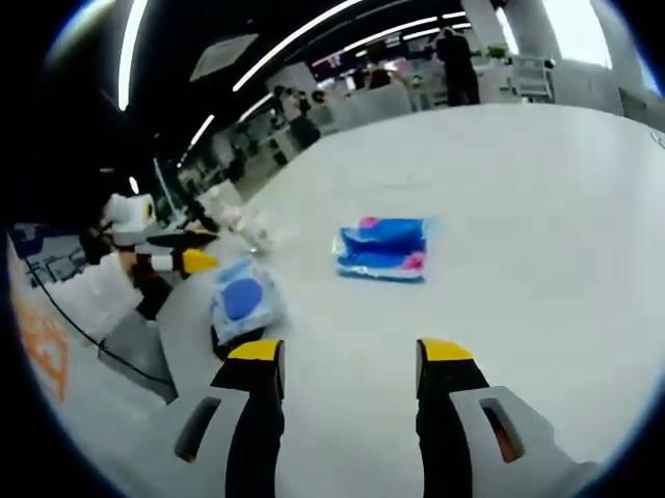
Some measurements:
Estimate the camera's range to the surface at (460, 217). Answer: 28.3 cm
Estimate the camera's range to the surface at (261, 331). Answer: 29.0 cm
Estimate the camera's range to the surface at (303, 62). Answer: 300.2 cm
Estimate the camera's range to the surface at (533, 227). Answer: 20.7 cm
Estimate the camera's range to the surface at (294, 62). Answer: 301.9 cm
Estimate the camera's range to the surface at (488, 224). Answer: 25.0 cm
